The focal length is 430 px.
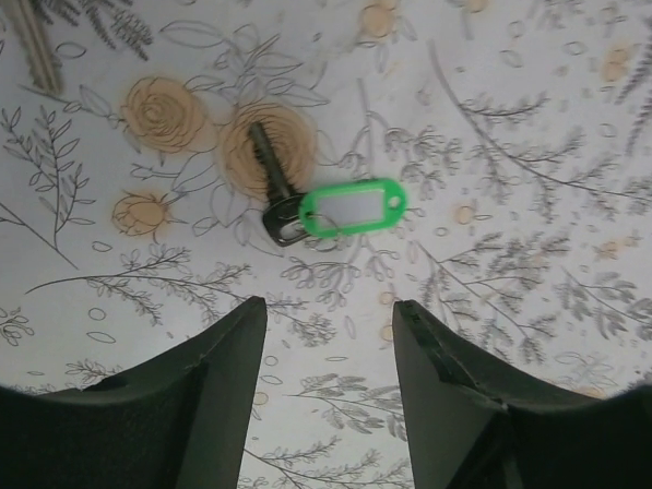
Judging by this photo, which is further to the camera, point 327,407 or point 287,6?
point 327,407

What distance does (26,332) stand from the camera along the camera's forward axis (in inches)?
6.89

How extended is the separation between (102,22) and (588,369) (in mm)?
307

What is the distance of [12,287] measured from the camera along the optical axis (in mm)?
168

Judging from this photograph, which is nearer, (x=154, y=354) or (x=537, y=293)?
(x=154, y=354)

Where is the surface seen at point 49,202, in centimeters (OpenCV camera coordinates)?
(-10.3, -1.6, 16.0)

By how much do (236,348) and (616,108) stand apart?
0.208 m

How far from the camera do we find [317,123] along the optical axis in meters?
0.172

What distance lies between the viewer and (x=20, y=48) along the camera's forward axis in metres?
0.143

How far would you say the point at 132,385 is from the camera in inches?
2.91

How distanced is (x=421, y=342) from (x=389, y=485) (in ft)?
0.641

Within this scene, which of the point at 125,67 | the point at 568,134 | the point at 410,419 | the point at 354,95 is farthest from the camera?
the point at 568,134

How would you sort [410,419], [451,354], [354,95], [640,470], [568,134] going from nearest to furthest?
[640,470], [451,354], [410,419], [354,95], [568,134]

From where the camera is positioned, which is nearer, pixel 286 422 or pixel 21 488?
pixel 21 488

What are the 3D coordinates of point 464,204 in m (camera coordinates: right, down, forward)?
(0.065, -0.019, 0.199)

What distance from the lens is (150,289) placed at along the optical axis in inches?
7.09

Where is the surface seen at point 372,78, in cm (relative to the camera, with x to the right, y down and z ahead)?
(1.9, -6.6, 17.0)

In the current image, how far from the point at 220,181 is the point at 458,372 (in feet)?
0.403

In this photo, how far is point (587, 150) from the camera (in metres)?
0.203

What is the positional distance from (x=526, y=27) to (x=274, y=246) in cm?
14.1

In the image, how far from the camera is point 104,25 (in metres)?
0.146

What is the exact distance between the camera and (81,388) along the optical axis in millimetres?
188
